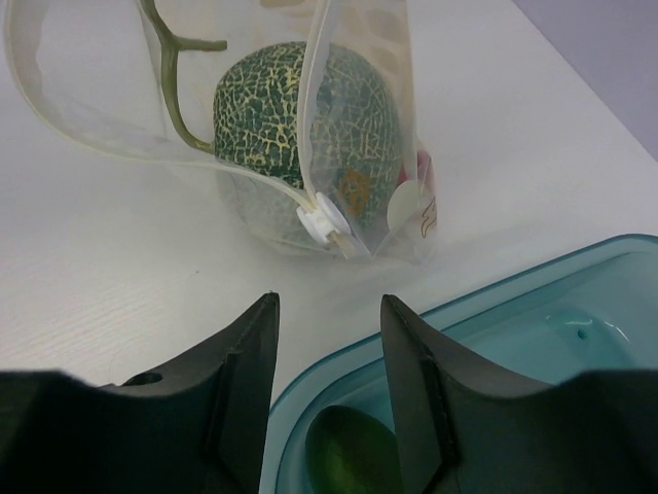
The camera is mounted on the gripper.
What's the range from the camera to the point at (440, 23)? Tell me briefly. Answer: The camera is separated from the point at (440, 23) by 45.9 centimetres.
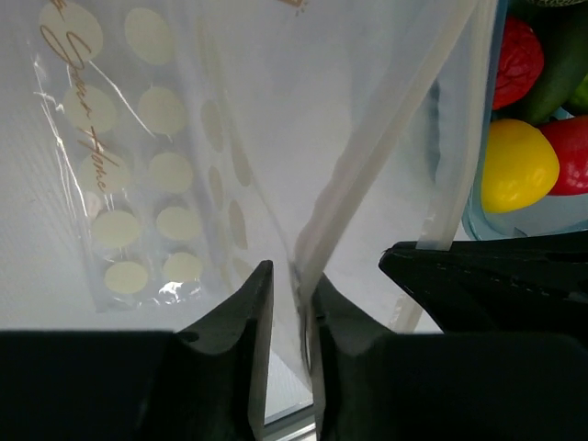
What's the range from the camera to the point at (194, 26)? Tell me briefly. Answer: The camera is separated from the point at (194, 26) by 22.7 centimetres.
